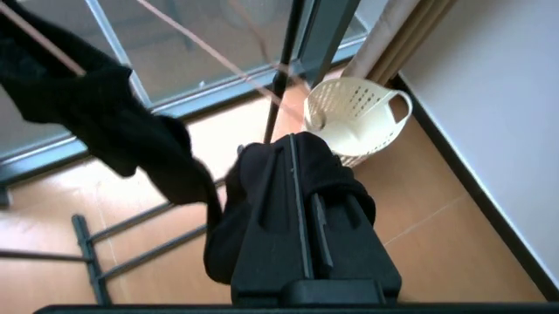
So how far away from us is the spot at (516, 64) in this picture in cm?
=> 108.2 cm, roughly.
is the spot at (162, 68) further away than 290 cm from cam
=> no
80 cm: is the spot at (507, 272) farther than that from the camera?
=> yes
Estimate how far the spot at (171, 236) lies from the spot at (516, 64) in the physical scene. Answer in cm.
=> I'd say 153.0 cm.
